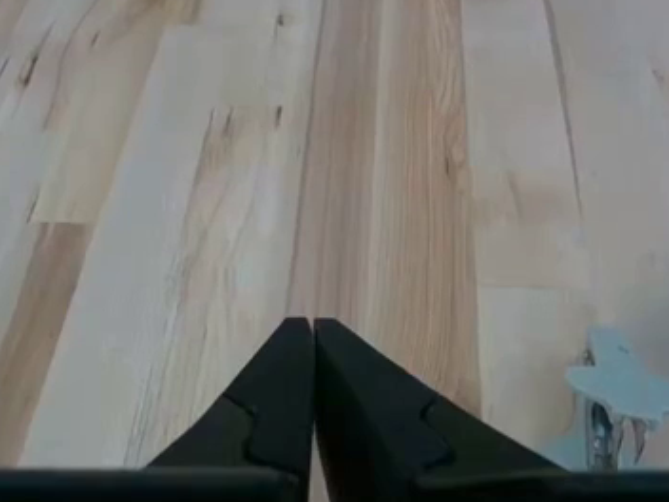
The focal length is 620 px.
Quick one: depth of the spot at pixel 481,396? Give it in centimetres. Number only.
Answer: 23.8
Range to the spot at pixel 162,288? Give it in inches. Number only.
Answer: 10.6
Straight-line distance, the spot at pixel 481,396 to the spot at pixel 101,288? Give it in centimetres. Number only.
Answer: 16.8
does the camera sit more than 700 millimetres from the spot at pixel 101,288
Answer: No.
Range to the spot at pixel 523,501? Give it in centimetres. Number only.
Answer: 4.2
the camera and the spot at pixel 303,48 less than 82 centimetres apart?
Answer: Yes.
